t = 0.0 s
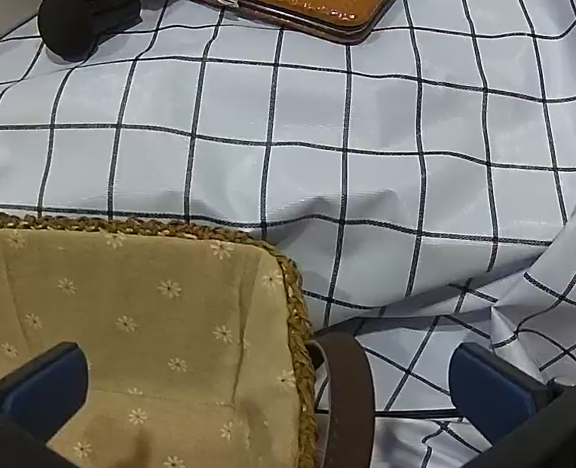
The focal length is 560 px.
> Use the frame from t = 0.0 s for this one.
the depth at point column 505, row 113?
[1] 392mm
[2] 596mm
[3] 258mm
[3] 258mm
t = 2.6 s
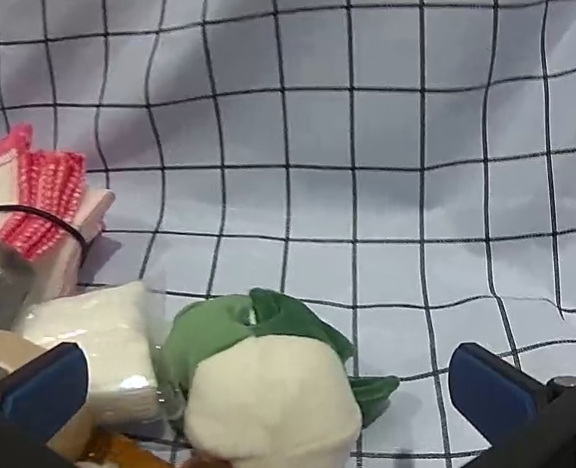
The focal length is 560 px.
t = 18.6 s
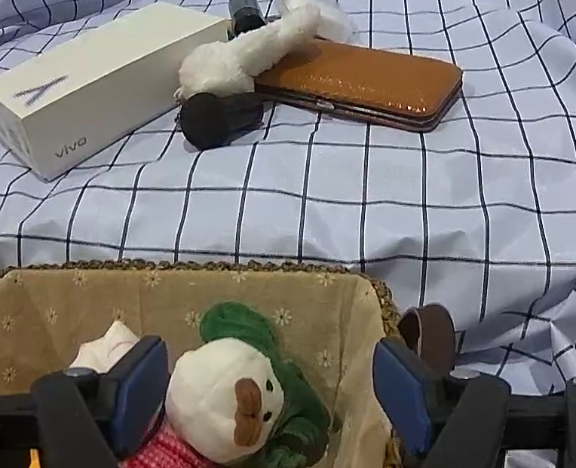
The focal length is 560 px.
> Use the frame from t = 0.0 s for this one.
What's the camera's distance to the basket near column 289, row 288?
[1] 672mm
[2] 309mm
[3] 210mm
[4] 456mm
[3] 210mm
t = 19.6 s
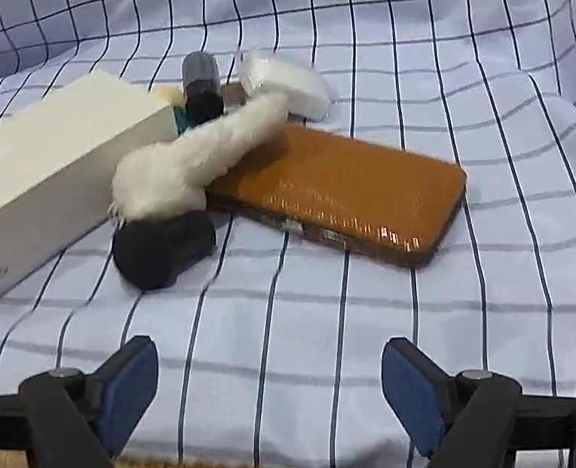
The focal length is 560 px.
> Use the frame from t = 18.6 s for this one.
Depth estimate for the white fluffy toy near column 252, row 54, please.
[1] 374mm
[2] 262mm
[1] 374mm
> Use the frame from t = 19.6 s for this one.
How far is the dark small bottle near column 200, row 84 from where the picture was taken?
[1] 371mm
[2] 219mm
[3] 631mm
[1] 371mm
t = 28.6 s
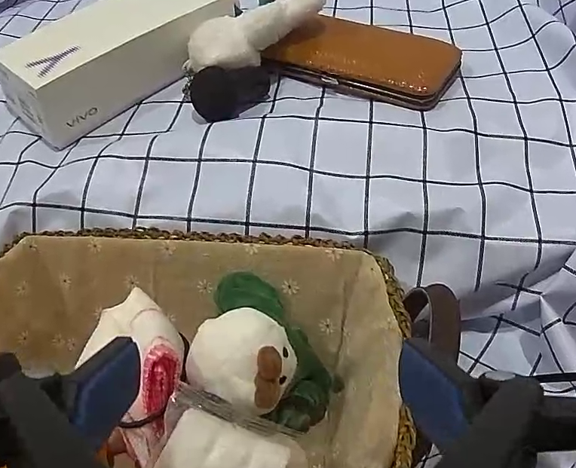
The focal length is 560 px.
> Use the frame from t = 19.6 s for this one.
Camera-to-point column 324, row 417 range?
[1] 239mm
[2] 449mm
[1] 239mm
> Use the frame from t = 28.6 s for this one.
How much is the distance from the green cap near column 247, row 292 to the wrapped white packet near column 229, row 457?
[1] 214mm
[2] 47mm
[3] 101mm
[3] 101mm
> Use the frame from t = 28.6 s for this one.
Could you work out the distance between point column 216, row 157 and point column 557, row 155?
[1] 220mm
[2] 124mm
[1] 220mm
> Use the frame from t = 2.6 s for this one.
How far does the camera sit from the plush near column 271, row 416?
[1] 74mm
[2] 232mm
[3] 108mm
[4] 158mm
[4] 158mm
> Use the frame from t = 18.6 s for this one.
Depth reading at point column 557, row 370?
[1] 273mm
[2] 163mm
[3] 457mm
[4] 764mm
[1] 273mm
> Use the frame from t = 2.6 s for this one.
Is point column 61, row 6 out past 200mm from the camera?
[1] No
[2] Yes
[2] Yes
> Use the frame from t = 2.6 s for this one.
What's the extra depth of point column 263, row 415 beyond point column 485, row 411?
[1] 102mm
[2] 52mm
[2] 52mm
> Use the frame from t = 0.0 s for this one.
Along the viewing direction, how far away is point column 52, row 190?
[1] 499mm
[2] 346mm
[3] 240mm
[3] 240mm
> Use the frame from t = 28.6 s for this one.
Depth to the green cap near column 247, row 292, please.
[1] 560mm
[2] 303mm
[2] 303mm
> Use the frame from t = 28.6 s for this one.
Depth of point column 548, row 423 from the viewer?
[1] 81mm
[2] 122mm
[1] 81mm
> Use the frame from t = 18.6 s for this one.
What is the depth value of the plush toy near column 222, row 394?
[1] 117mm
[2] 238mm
[2] 238mm
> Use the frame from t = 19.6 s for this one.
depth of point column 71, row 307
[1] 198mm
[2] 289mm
[2] 289mm
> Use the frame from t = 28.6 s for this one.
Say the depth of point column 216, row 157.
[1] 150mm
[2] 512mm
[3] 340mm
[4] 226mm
[3] 340mm
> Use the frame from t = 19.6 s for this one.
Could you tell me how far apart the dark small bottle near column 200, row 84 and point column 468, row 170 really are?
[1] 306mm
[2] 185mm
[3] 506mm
[2] 185mm
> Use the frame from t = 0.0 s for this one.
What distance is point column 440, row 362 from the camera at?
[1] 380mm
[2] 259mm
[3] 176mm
[2] 259mm
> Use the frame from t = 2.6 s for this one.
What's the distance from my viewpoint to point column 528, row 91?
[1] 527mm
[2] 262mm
[2] 262mm
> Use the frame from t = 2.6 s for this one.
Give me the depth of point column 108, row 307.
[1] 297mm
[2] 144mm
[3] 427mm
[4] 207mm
[4] 207mm
